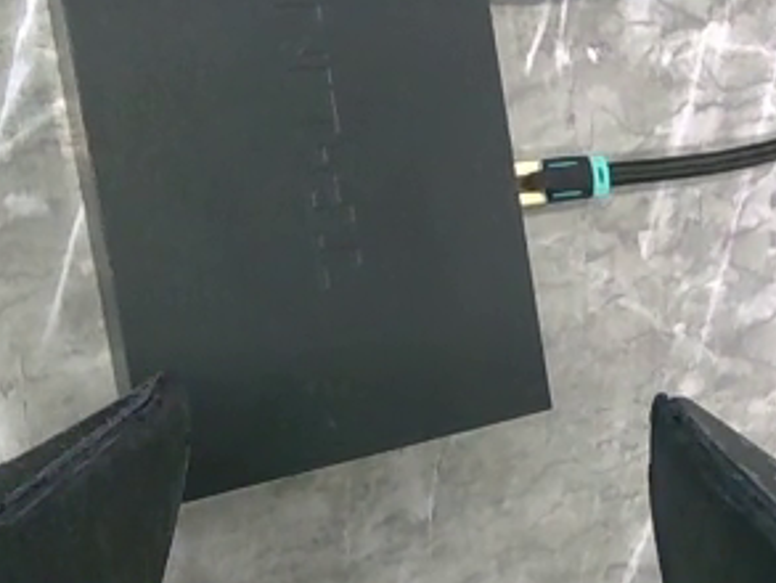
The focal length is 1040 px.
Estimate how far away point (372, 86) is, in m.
0.239
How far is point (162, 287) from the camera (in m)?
0.217
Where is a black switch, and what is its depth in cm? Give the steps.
Location: (279, 99)
Opposite edges: (74, 131), (496, 64)
Apparent span = √((496 − 74)² + (131 − 64)²) = 427 px
Real span ≈ 9.9 cm
Depth = focal length × real span / apparent span = 1040 × 9.9 / 427 = 24.1 cm
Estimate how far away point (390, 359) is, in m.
0.240
